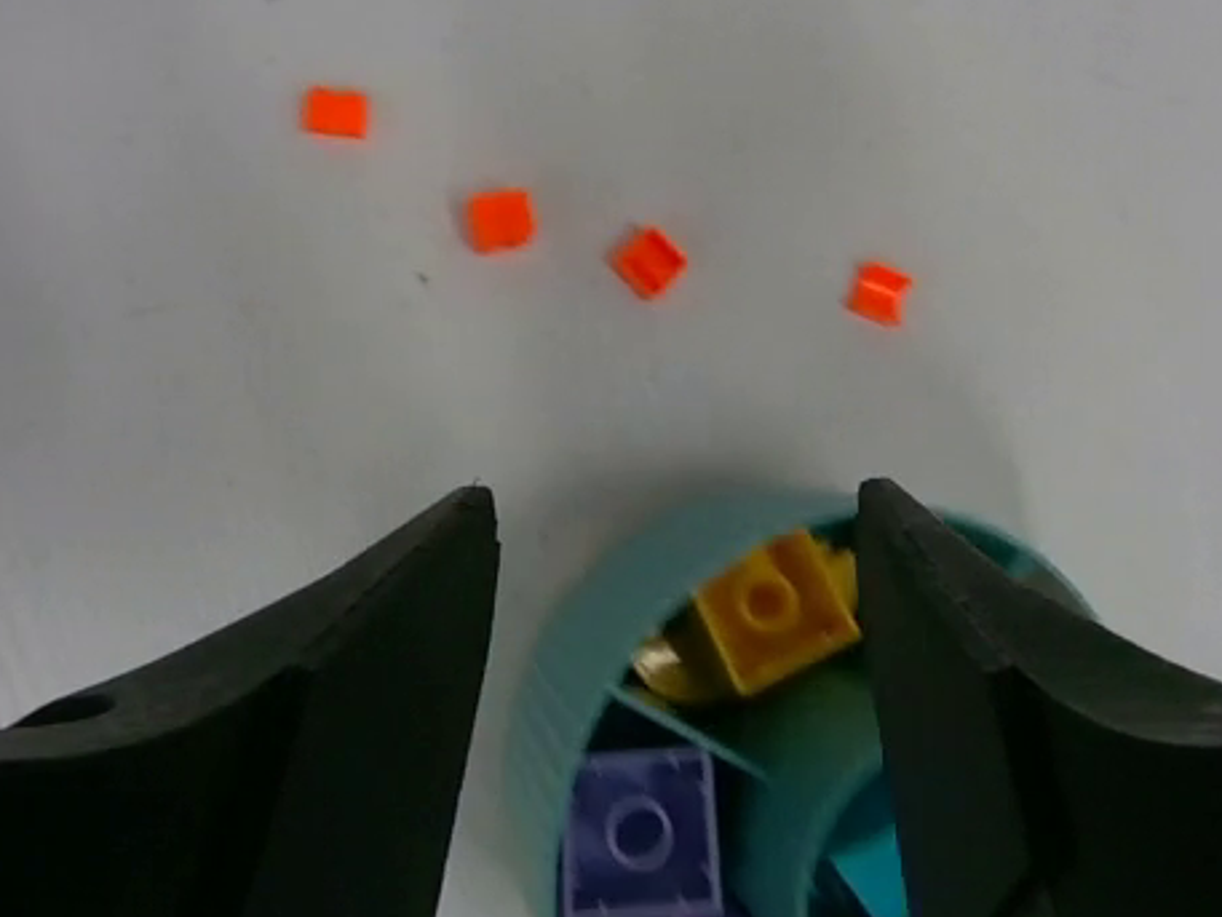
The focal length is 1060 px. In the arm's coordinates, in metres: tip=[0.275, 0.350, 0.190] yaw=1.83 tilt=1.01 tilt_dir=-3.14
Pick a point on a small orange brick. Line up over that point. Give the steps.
Small orange brick: at (338, 110)
Going straight down, the gripper lands at: (482, 488)
Gap right in the picture ≈ -0.041 m
Gap up in the picture ≈ 0.101 m
Picture right, in the arm's axes = (cos(yaw), sin(yaw)) = (cos(1.83), sin(1.83)) = (-0.256, 0.967)
Picture up, in the arm's axes = (-sin(yaw), cos(yaw)) = (-0.967, -0.256)
Move = gap right × picture right + gap up × picture up = -0.041 × (-0.256, 0.967) + 0.101 × (-0.967, -0.256) = (-0.087, -0.066) m
Goal = tip + move = (0.275, 0.350) + (-0.087, -0.066) = (0.188, 0.284) m
Length of the move = √((-0.087)² + (-0.066)²) = 0.109 m
Lined up before the move (within 0.02 m)? 0.109 ≥ 0.02, so no
